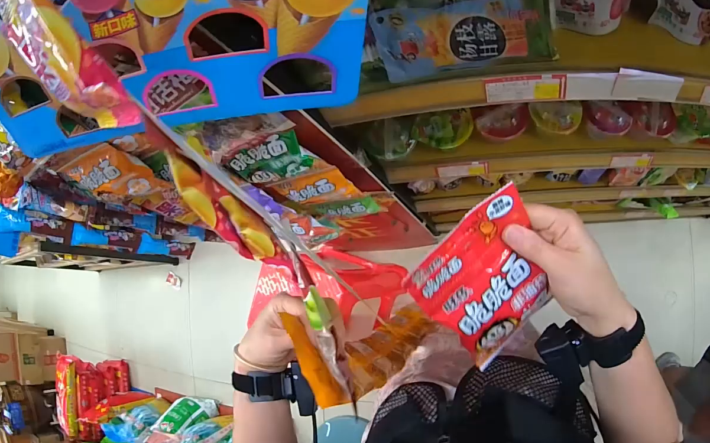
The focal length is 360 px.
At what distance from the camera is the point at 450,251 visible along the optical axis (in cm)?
25.5

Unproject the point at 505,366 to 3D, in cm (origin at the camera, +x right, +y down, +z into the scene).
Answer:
(18.5, 17.5, 39.3)

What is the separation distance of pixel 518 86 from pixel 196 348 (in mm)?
1933

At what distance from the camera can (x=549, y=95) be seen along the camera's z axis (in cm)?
34.7

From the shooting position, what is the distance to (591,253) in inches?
9.21

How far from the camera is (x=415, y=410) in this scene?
1.247 ft

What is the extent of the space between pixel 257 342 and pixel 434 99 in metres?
0.324

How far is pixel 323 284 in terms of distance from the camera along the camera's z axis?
998 mm

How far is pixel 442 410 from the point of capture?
14.14 inches

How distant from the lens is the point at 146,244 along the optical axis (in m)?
0.581

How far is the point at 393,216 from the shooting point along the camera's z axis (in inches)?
37.29

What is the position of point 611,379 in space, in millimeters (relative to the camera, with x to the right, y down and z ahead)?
(230, 136, 242)

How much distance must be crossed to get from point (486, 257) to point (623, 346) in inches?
5.88

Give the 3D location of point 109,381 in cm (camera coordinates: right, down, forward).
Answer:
(-157.6, 96.8, 175.0)

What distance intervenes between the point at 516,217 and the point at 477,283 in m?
0.060

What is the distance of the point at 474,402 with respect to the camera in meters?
0.351

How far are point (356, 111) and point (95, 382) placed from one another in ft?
7.693
